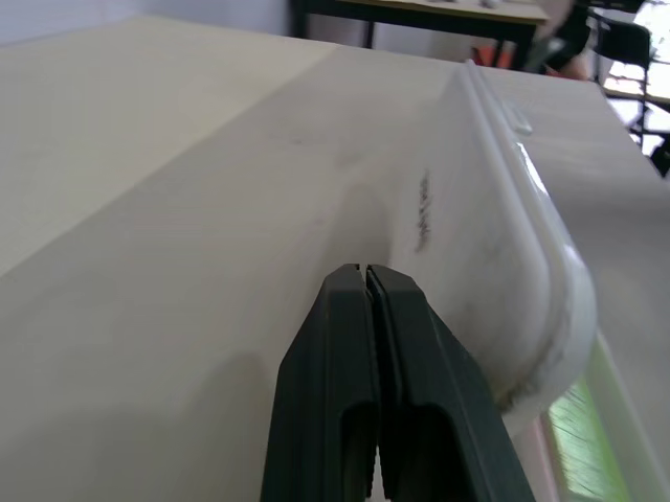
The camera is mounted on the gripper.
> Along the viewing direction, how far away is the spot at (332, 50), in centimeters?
66.1 cm
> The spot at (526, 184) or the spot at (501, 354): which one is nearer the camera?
the spot at (501, 354)
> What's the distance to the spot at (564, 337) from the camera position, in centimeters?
7.3 cm
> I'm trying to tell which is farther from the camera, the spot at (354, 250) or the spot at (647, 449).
the spot at (354, 250)
